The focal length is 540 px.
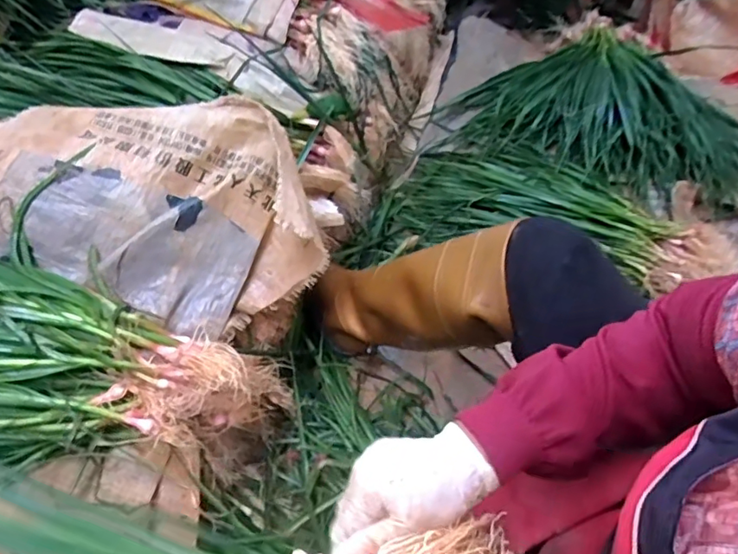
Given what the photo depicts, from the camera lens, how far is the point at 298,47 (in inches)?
38.29

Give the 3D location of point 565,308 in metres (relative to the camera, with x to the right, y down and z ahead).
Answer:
(0.184, 0.030, 0.517)

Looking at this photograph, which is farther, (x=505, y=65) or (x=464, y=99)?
(x=505, y=65)

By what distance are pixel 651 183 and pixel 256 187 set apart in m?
0.913

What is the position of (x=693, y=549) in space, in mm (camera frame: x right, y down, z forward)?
(141, 119, 242)

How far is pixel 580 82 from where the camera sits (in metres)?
1.305

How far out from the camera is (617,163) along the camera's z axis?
119.3 centimetres

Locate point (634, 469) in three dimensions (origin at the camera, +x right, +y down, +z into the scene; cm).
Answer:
(20.8, 15.1, 43.5)

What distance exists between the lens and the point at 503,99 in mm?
1315

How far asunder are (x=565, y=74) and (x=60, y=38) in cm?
109.3

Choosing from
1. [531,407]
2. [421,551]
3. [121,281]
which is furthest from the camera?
[121,281]

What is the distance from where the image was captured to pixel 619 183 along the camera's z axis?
3.893ft

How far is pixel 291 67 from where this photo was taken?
0.971 m

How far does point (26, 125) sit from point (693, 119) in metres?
1.288

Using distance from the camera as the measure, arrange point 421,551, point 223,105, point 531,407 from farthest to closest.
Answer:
1. point 223,105
2. point 531,407
3. point 421,551

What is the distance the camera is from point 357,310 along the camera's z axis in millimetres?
764

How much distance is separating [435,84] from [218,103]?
835 mm

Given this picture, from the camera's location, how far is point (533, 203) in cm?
101.0

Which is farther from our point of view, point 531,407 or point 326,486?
point 326,486

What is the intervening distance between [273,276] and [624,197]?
84.0 cm

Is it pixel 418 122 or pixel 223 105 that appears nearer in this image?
pixel 223 105

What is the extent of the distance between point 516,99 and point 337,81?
0.536 metres

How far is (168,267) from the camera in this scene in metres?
0.652
